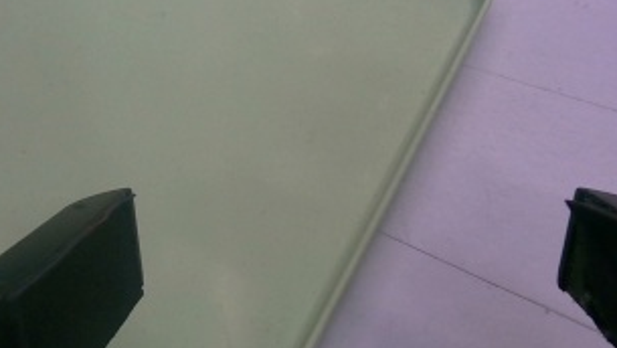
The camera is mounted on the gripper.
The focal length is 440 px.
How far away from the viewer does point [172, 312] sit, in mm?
about 174mm
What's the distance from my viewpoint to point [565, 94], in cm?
about 19.7cm
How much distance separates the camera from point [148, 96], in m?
about 0.228m
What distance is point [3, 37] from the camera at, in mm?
about 268mm
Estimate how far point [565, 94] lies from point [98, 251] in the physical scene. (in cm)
about 20.1cm
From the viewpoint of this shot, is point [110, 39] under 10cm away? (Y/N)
N
